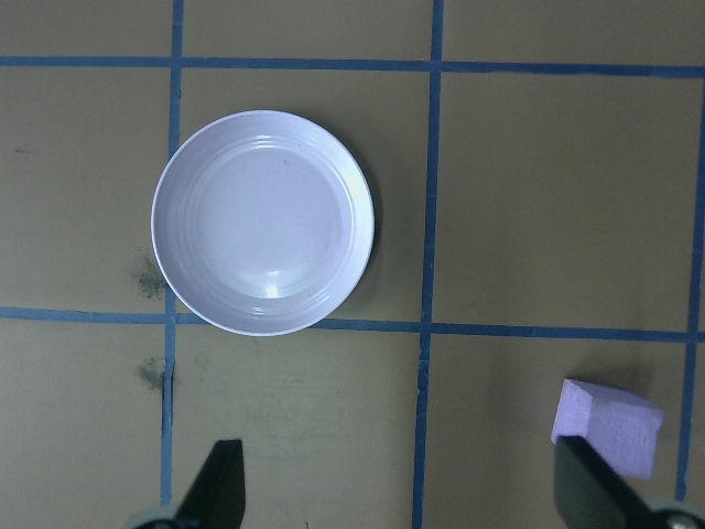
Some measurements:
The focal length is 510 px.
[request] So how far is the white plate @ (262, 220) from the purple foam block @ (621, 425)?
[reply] 346 millimetres.
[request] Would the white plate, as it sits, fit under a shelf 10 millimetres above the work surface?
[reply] No.
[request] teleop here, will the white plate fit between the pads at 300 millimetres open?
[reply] Yes.
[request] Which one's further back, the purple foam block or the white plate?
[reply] The white plate.
